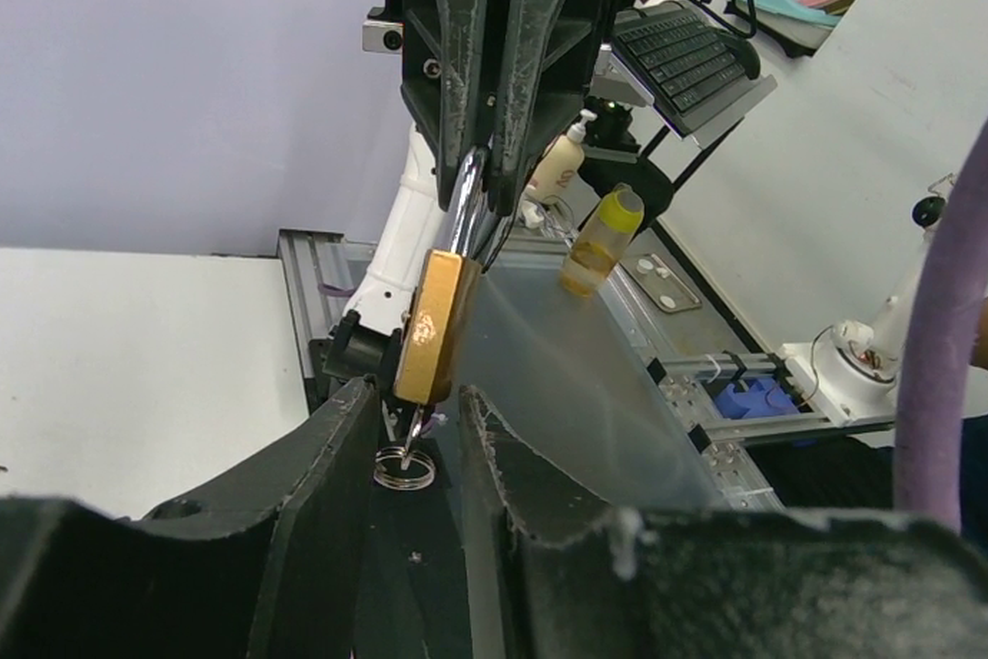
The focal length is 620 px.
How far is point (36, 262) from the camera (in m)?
0.72
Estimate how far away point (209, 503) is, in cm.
7.6
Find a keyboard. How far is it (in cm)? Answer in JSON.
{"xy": [689, 56], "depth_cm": 76.0}
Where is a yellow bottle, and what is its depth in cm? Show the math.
Pixel: (600, 238)
Edges: (571, 291), (633, 191)
Size in pixels = √((633 − 571)² + (291 − 191)²) = 118 px
Physical size ≈ 18.5 cm
Depth = focal length × physical size ÷ size in pixels = 620 × 18.5 ÷ 118 = 97.2 cm
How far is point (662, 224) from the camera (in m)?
2.95
